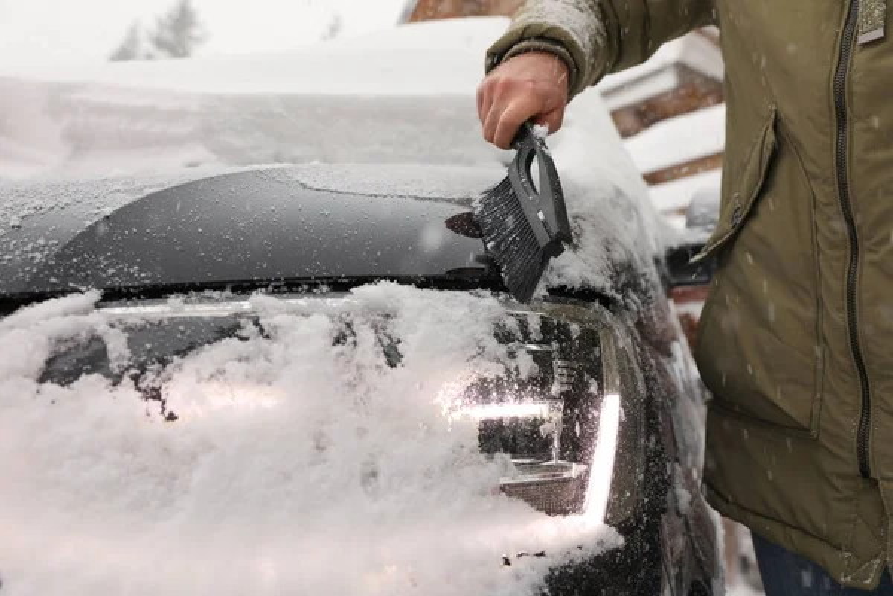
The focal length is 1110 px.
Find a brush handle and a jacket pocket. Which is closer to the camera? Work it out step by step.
Brush handle: at (542, 192), depth ≈ 96.5 cm
Jacket pocket: at (765, 292), depth ≈ 107.9 cm
Compare the depths: 96.5 < 107.9
Closer: brush handle
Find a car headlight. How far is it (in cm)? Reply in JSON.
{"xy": [566, 416], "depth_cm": 90.4}
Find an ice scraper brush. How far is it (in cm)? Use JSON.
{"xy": [524, 216], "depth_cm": 98.4}
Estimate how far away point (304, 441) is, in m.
0.858
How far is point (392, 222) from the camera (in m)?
0.984
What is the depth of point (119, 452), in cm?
84.1
